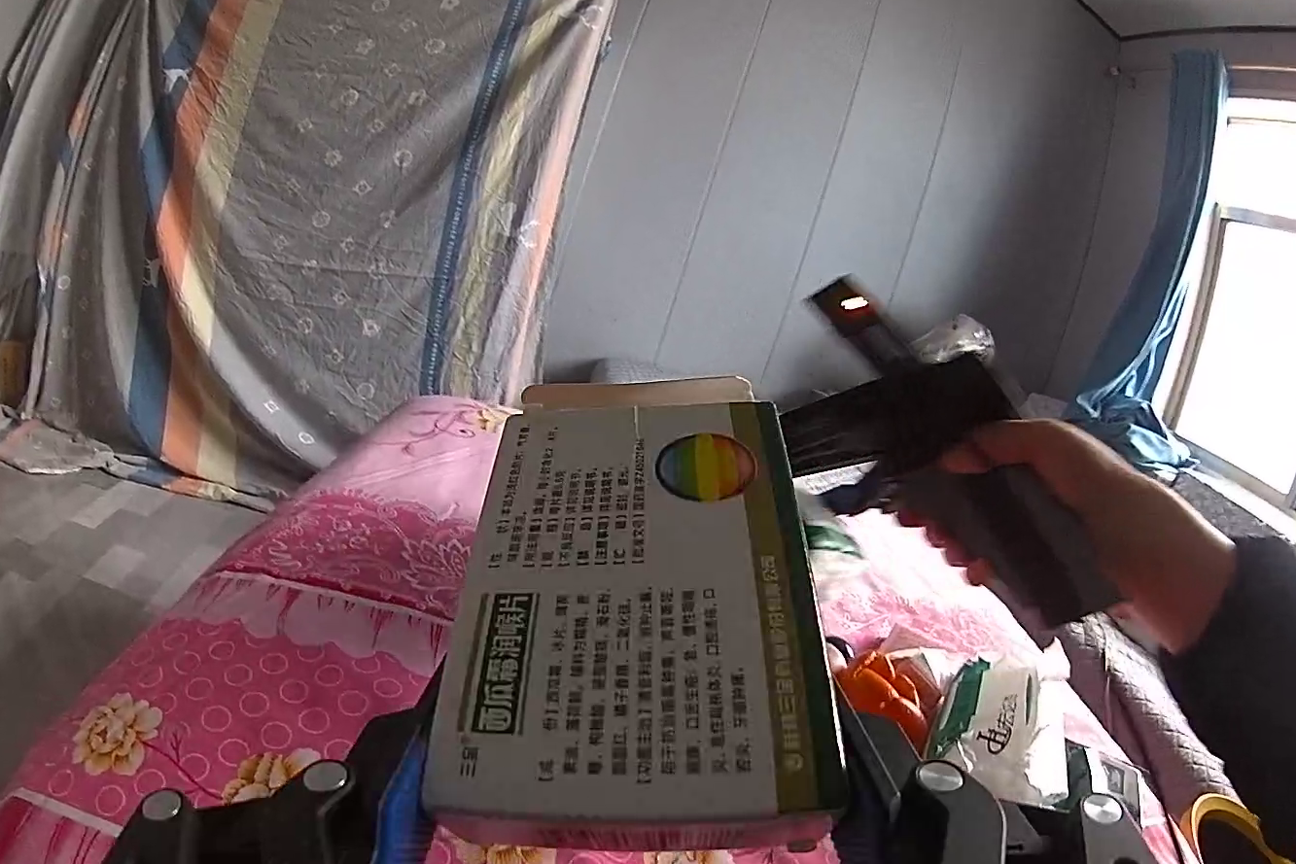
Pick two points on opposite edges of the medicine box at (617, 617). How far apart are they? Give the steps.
Physical size: about 6.5 cm
Edge pixels: (455, 622), (815, 612)
Size in the image = sqrt((815 - 455)^2 + (622 - 612)^2) = 360 px
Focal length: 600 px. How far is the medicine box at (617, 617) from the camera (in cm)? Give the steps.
Depth = focal length * physical size / size in the image = 600 * 6.5 / 360 = 10.8 cm
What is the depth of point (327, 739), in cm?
21.8
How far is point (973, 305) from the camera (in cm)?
205.3
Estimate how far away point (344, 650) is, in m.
0.27
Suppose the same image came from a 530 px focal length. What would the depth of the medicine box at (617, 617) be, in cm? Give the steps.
Depth = focal length * physical size / size in the image = 530 * 6.5 / 360 = 9.6 cm
